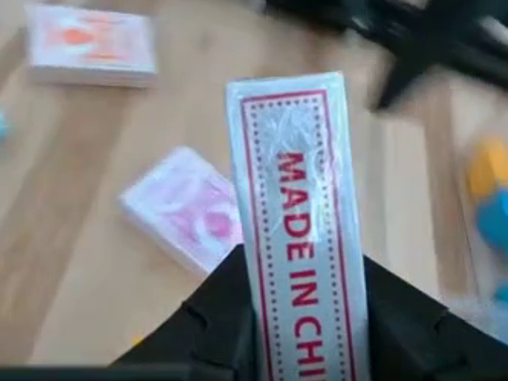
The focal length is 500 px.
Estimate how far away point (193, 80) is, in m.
0.427
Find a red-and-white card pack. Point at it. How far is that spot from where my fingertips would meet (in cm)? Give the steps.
Where the fingertips would meet: pixel (301, 267), depth ~ 10.9 cm
Red-and-white card pack: pixel (286, 112), depth ~ 7.7 cm
Ahead = object depth - fingertip depth = 7.7 - 10.9 = -3.2 cm
Right of the fingertips ~ -0.5 cm
Down from the fingertips ~ -2.9 cm
Straight-line distance = sqrt(ahead**2 + right**2 + down**2) = sqrt((-3.2)**2 + (-0.5)**2 + (-2.9)**2) = 4.3 cm
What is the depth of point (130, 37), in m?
0.404
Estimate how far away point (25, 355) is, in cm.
26.9
